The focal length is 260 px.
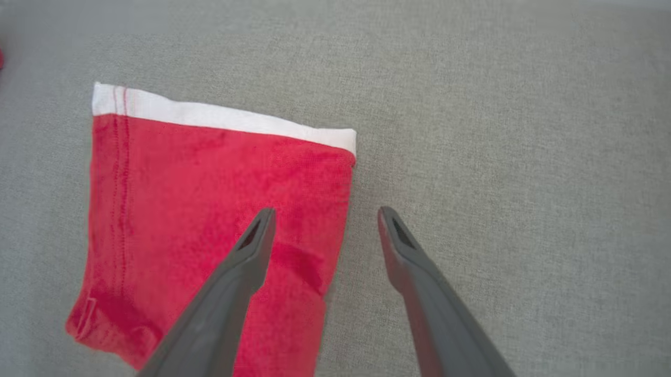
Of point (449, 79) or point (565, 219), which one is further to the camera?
point (449, 79)

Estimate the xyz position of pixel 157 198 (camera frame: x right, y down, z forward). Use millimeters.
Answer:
(-105, 7, 150)

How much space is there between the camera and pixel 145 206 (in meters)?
0.150

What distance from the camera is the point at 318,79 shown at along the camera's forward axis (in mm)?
203

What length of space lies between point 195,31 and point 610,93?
0.350 metres

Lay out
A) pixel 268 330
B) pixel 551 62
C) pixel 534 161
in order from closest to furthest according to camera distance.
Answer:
1. pixel 268 330
2. pixel 534 161
3. pixel 551 62

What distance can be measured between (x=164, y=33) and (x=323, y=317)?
29.3 cm

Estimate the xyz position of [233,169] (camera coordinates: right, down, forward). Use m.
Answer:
(-0.058, -0.010, 0.147)

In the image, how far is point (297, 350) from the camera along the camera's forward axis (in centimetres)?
14.3

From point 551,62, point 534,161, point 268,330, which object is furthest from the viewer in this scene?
point 551,62

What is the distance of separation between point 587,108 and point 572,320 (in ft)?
0.476

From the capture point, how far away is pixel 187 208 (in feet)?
0.490

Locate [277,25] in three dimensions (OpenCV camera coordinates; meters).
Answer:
(-0.052, -0.146, 0.229)

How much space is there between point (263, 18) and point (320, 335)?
10.48 inches

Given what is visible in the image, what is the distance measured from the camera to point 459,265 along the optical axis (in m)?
0.154

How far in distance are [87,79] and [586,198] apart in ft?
1.386

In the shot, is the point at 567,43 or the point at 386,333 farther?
the point at 567,43

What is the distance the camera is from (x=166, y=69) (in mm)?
225

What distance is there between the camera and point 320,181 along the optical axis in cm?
14.6

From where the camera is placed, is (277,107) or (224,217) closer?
(224,217)

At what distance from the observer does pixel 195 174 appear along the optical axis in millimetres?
148

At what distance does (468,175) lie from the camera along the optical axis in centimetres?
16.8

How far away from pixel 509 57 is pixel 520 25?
0.132 ft
